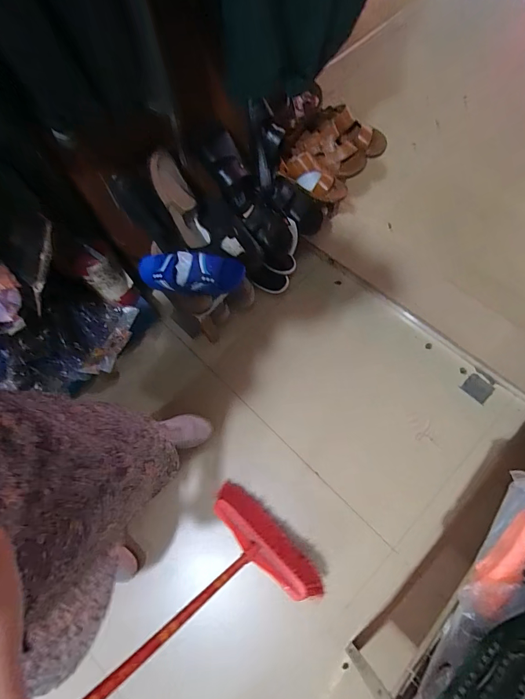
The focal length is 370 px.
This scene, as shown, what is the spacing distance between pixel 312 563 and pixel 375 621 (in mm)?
246

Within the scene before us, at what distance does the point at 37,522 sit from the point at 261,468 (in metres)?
0.777

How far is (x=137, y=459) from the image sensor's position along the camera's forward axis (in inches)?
25.94

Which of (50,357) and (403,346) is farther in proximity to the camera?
(403,346)

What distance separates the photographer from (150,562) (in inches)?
43.89

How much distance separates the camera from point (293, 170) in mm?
1077

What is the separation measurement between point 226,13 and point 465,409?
1.229m

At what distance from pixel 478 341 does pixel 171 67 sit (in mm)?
1240

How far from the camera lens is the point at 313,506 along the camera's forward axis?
3.869 feet

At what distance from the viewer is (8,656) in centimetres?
36.3

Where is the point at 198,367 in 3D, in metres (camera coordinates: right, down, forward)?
(-0.217, 0.062, 1.254)

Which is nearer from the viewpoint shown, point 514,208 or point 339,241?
point 339,241

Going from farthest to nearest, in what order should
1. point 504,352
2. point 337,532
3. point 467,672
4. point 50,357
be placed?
point 504,352
point 337,532
point 50,357
point 467,672

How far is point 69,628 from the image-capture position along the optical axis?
0.670 metres

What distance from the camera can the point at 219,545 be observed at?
114.9 cm

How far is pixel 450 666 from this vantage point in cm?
72.7

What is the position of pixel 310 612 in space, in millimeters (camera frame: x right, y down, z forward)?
(137, 755, 1062)

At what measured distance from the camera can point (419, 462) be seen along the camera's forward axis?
3.815 feet

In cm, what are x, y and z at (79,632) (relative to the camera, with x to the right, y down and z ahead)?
(-33.6, 52.0, 68.0)

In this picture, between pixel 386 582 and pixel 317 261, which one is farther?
pixel 317 261

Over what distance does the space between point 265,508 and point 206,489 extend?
0.669 ft

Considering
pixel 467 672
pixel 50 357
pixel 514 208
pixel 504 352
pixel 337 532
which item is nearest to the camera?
pixel 467 672

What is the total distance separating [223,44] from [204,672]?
1.571m
